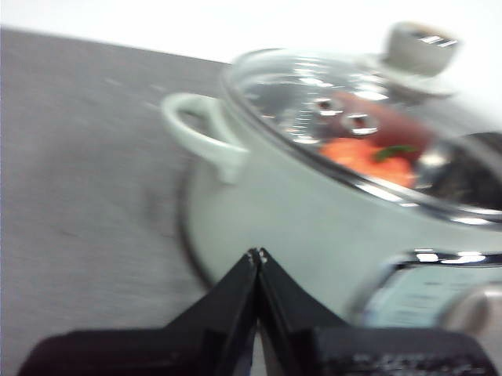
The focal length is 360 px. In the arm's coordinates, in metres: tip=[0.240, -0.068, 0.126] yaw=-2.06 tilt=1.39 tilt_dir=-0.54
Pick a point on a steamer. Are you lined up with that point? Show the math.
Steamer: pixel (290, 227)
Going straight down, the gripper lands: below the image
Offset right in the image ≈ 0.024 m
Offset up in the image ≈ 0.050 m
Image right, in the arm's axes = (cos(yaw), sin(yaw)) = (cos(-2.06), sin(-2.06)) = (-0.470, -0.883)
Image up, in the arm's axes = (-sin(yaw), cos(yaw)) = (0.883, -0.470)
Move = offset right · image right + offset up · image up = 0.024 · (-0.470, -0.883) + 0.050 · (0.883, -0.470) = (0.033, -0.045) m
Goal = tip + move = (0.240, -0.068) + (0.033, -0.045) = (0.273, -0.113) m
Distance to move = √(0.033² + (-0.045)²) = 0.056 m
Lined up (within 0.02 m)? 0.056 ≥ 0.02, so no
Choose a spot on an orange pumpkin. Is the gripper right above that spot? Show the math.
Orange pumpkin: pixel (365, 156)
Going straight down, the gripper lands: below the image
Offset right in the image ≈ 0.089 m
Offset up in the image ≈ 0.148 m
Image right, in the arm's axes = (cos(yaw), sin(yaw)) = (cos(-2.06), sin(-2.06)) = (-0.470, -0.883)
Image up, in the arm's axes = (-sin(yaw), cos(yaw)) = (0.883, -0.470)
Move = offset right · image right + offset up · image up = 0.089 · (-0.470, -0.883) + 0.148 · (0.883, -0.470) = (0.089, -0.148) m
Goal = tip + move = (0.240, -0.068) + (0.089, -0.148) = (0.329, -0.216) m
Distance to move = √(0.089² + (-0.148)²) = 0.173 m
Lined up (within 0.02 m)? 0.173 ≥ 0.02, so no
